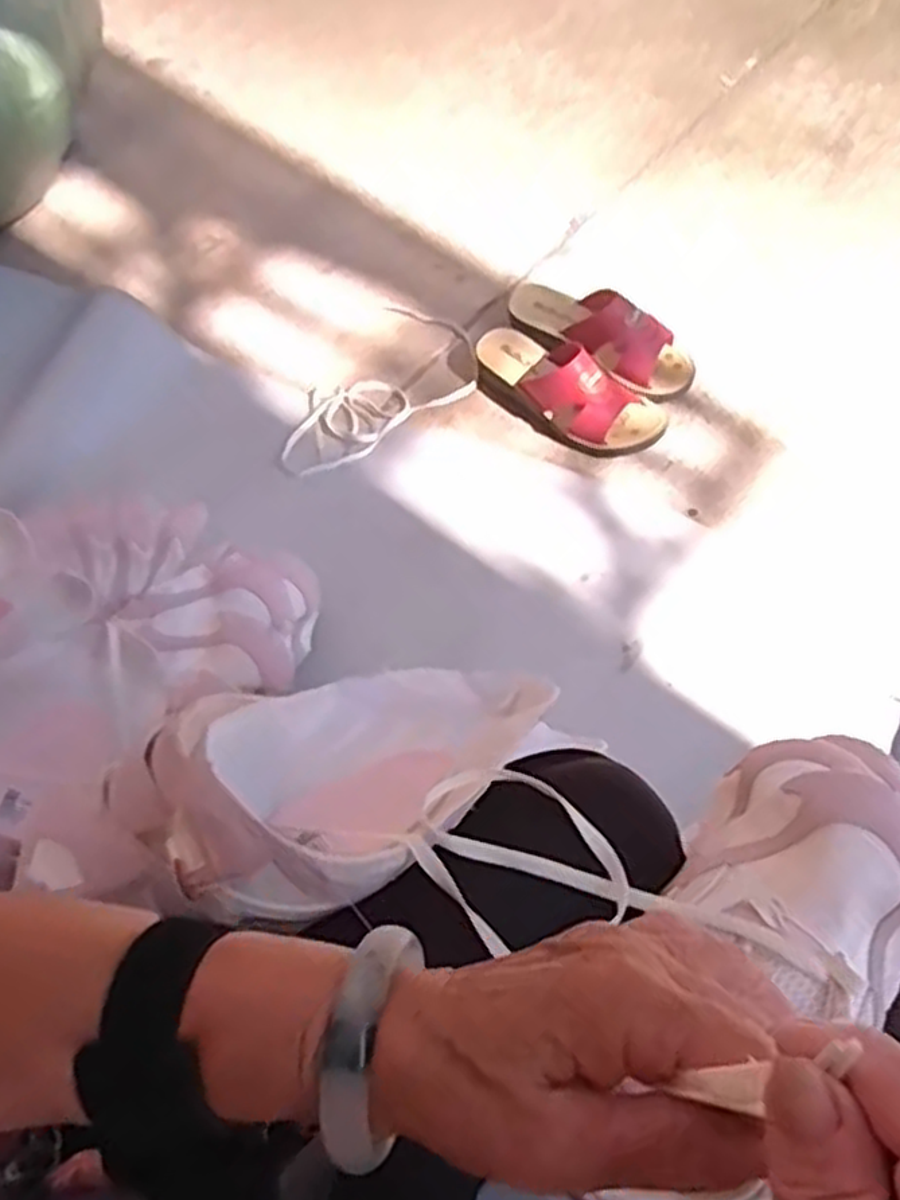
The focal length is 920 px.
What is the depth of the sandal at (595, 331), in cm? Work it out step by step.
Opposite edges: (515, 285), (694, 378)
Physical size ≈ 22.8 cm
Apparent size = √((694 − 515)² + (378 − 285)²) = 202 px
Distance from the camera = focal length × physical size / apparent size = 920 × 22.8 / 202 = 103.8 cm
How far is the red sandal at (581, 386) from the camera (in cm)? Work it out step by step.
Opposite edges: (481, 336), (648, 447)
Physical size ≈ 21.8 cm
Apparent size = √((648 − 481)² + (447 − 336)²) = 201 px
Distance from the camera = focal length × physical size / apparent size = 920 × 21.8 / 201 = 99.8 cm
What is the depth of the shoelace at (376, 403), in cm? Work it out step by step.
Opposite edges: (443, 319), (304, 478)
Physical size ≈ 24.2 cm
Apparent size = √((443 − 304)² + (478 − 319)²) = 211 px
Distance from the camera = focal length × physical size / apparent size = 920 × 24.2 / 211 = 105.5 cm
